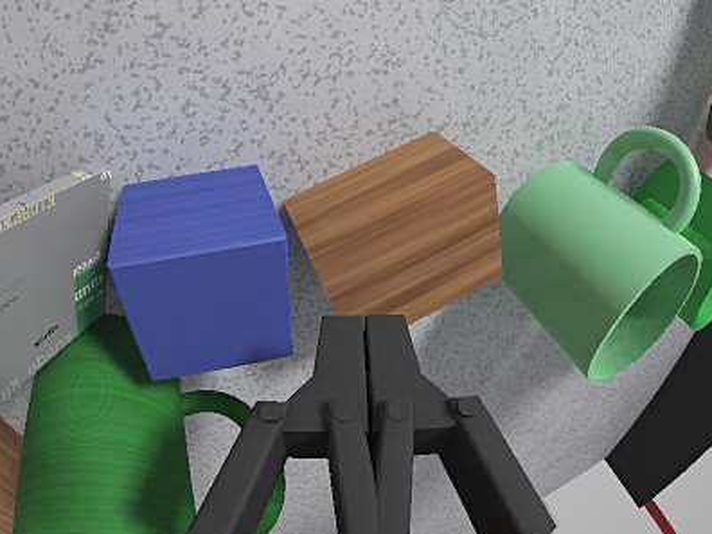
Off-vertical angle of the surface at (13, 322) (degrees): 34
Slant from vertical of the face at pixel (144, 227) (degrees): 0
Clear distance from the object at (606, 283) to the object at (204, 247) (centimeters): 11.4
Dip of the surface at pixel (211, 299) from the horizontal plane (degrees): 0
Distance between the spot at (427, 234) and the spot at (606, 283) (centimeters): 8.0
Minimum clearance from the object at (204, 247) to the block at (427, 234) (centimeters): 0.9
